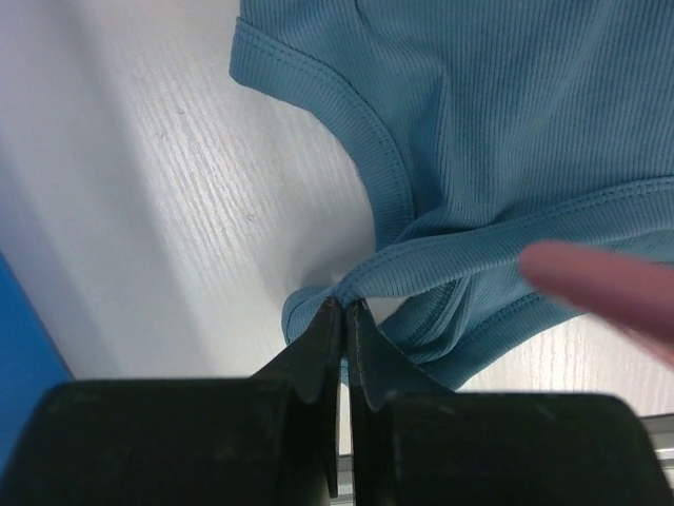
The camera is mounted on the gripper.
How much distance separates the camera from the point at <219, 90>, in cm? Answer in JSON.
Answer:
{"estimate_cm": 15.8}
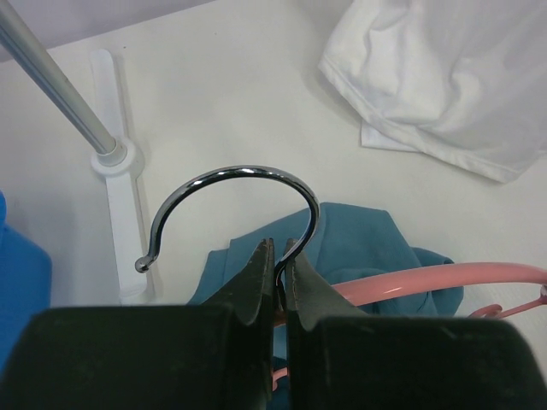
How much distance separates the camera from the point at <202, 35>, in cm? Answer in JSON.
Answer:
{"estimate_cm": 51.9}
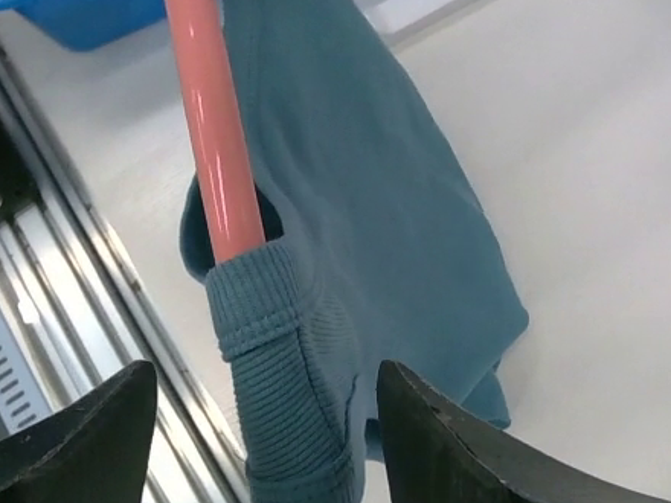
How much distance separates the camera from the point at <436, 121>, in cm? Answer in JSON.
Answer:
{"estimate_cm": 50.6}
